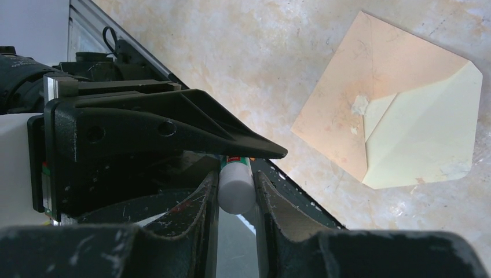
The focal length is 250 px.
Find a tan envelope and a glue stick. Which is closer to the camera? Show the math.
Tan envelope: at (387, 118), depth ≈ 27.3 cm
Glue stick: at (235, 182), depth ≈ 12.2 cm
Comparison: 12.2 < 27.3
Closer to the camera: glue stick
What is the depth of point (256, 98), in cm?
36.4
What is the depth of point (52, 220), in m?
0.126
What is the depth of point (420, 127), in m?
0.259
